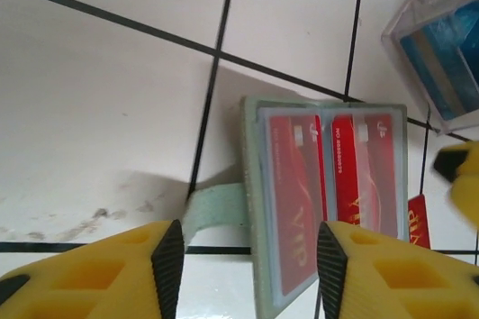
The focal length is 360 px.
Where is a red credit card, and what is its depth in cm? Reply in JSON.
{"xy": [295, 134], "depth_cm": 18.9}
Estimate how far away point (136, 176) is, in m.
0.16
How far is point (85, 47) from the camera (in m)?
0.15
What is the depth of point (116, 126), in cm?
15.8
